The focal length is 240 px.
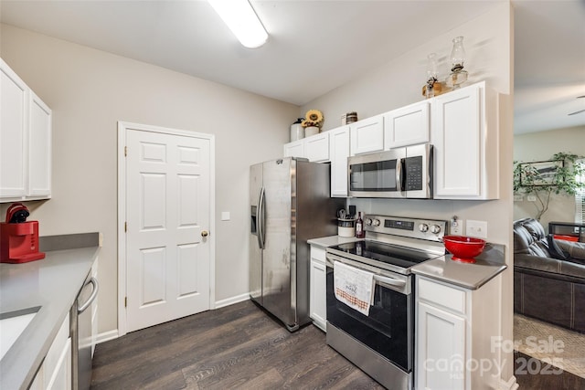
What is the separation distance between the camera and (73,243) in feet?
6.93

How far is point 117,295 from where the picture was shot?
91.4 inches

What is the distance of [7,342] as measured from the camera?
906mm

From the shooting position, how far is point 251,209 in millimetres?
3062

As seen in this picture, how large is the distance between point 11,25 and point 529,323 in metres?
5.55

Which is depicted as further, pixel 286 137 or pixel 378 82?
pixel 286 137

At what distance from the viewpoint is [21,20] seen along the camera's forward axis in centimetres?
185

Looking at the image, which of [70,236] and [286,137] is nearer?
[70,236]

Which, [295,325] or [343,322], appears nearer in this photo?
[343,322]

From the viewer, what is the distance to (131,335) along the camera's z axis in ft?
7.69

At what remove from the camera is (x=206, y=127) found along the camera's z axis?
2838mm

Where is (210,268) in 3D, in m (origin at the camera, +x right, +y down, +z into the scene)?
(-0.97, 0.87, 2.85)

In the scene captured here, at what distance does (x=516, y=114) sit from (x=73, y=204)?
6.33 m

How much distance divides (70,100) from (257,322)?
2781mm

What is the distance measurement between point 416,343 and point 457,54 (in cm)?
212

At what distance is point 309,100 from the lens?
3479 mm

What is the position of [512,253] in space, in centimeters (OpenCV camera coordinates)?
(157, 42, 171)

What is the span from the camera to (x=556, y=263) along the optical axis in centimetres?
252

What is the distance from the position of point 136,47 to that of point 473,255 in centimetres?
328

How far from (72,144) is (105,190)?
467 mm

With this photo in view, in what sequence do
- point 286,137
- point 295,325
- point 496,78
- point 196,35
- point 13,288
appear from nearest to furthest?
point 13,288
point 496,78
point 196,35
point 295,325
point 286,137

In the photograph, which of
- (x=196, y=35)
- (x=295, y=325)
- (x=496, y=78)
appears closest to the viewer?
(x=496, y=78)

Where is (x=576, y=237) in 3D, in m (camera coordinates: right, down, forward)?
(5.22, 0.77, 4.40)
